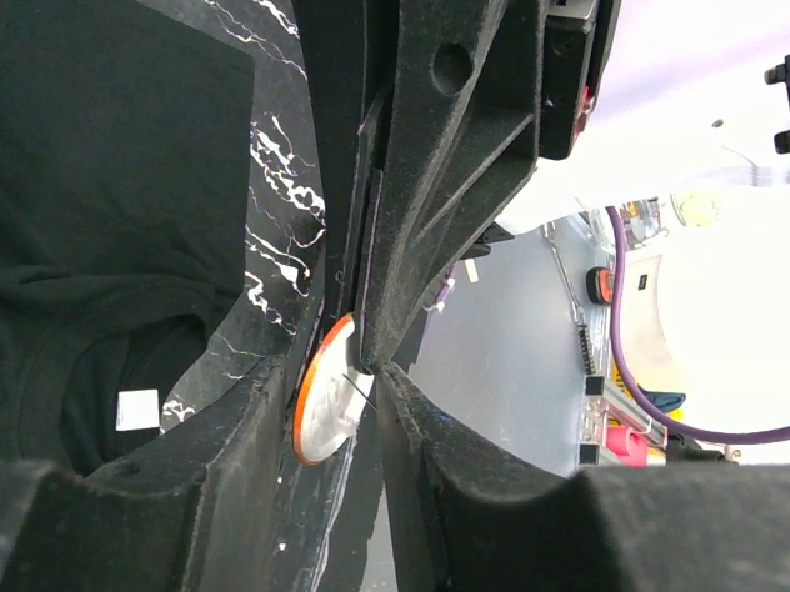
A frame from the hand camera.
**Question:** To end up at the disc @ (336, 387), does the garment @ (35, 159) have to move farther from the camera or closer to it?
**Answer:** closer

**Question:** In this photo, is the gripper on the right or the left side of the garment @ (35, 159)?
**Answer:** right

**Question:** Tell me whether the disc @ (336, 387) is left or right of the garment @ (35, 159) in the image.
**Answer:** right

**Question:** On screen, is the garment @ (35, 159) positioned down or up compared with the disc @ (336, 387)?
**Answer:** up

